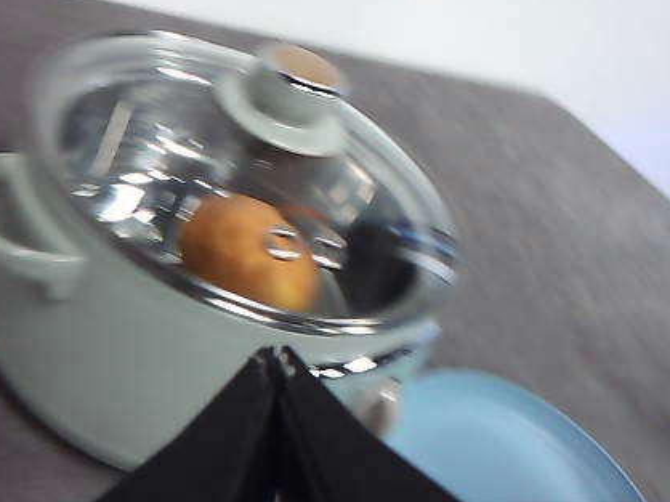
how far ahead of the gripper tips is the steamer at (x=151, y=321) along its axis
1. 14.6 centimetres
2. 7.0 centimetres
1. 14.6 centimetres
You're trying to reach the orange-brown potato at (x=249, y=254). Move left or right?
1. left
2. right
1. left
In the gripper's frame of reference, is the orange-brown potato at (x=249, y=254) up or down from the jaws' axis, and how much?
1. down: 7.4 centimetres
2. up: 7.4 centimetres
1. down: 7.4 centimetres
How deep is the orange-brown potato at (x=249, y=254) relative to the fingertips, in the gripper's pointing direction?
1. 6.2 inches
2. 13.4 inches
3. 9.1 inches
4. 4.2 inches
3. 9.1 inches
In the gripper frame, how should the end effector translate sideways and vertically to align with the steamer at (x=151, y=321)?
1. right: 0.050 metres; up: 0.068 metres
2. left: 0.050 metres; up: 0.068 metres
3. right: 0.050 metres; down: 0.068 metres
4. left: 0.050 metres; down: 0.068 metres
4. left: 0.050 metres; down: 0.068 metres
